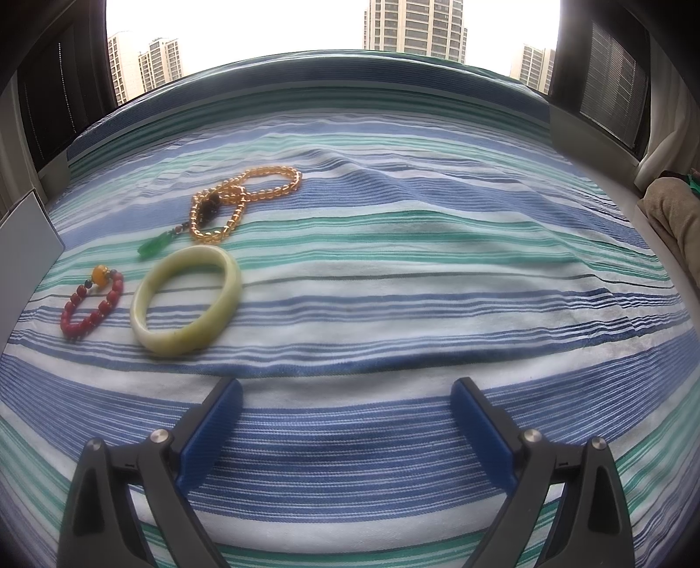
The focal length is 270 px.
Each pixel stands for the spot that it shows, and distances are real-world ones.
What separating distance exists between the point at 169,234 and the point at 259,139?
0.725 feet

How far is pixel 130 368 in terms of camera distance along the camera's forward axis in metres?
0.113

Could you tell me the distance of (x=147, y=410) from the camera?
3.95 inches

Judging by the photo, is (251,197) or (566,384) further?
(251,197)

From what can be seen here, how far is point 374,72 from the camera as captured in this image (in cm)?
37.0

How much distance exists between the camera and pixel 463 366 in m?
0.122

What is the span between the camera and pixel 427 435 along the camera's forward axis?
102 mm

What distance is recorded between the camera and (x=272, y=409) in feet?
0.355

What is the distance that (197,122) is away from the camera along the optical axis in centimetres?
39.0

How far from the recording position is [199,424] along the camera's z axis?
74 millimetres

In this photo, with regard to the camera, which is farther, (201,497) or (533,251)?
(533,251)

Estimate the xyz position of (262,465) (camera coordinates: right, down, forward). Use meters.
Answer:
(-0.035, 0.068, 0.093)

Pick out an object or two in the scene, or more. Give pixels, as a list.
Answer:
- bangle (185, 300)

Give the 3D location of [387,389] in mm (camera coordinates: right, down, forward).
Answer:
(18, 40, 115)

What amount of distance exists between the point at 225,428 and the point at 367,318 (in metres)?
0.086

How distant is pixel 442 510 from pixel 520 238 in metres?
0.202

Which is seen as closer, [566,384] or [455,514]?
[455,514]

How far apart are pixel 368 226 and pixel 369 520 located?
0.175m
